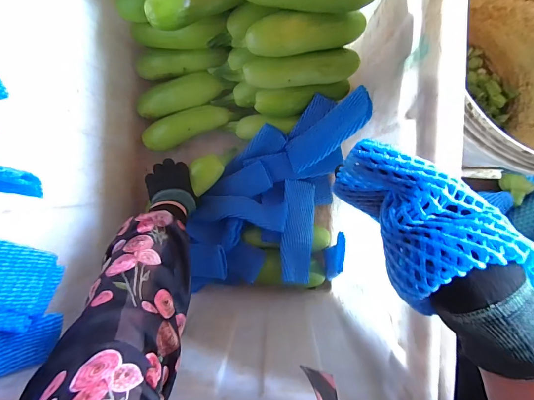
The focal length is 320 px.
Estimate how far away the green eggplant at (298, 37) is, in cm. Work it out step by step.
Edge pixels: (245, 34), (361, 34)
Real span: about 17.4 cm
Span in the image = 361 - 245 = 116 px
Depth = focal length * real span / span in the image = 320 * 17.4 / 116 = 48.0 cm
